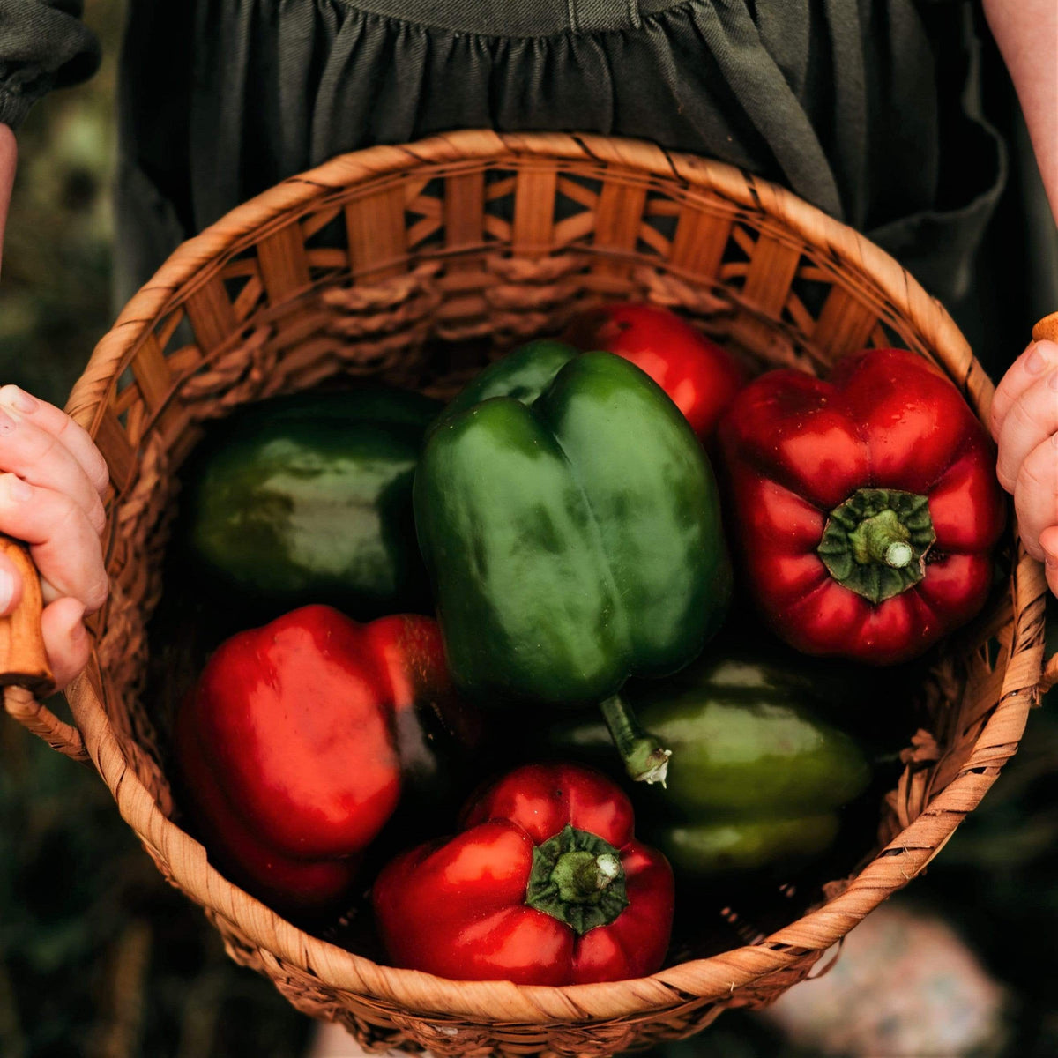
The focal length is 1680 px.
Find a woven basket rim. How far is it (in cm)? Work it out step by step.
Location: (548, 996)
Edge pixels: (422, 145), (651, 1011)
Size in pixels = √((651 - 422)² + (1011 - 145)²) = 896 px
Real size ≈ 23.7 cm
Depth = focal length × real size / size in pixels = 1680 × 23.7 / 896 = 44.4 cm
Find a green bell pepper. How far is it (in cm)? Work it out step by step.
Location: (567, 530)
Edge pixels: (545, 343), (630, 768)
Size in pixels = √((630 - 545)² + (768 - 343)²) = 433 px
Real size ≈ 11.9 cm
Depth = focal length × real size / size in pixels = 1680 × 11.9 / 433 = 46.2 cm
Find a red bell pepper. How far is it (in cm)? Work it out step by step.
Location: (862, 506)
Edge pixels: (830, 375), (905, 658)
Size in pixels = √((905 - 830)² + (658 - 375)²) = 293 px
Real size ≈ 8.4 cm
Depth = focal length × real size / size in pixels = 1680 × 8.4 / 293 = 48.2 cm
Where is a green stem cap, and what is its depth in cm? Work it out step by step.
Location: (878, 541)
Edge pixels: (837, 581), (925, 496)
Size in pixels = √((925 - 837)² + (581 - 496)²) = 122 px
Real size ≈ 3.5 cm
Depth = focal length × real size / size in pixels = 1680 × 3.5 / 122 = 48.2 cm
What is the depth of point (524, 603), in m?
0.452
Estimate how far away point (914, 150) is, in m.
0.552
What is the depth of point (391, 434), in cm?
53.0
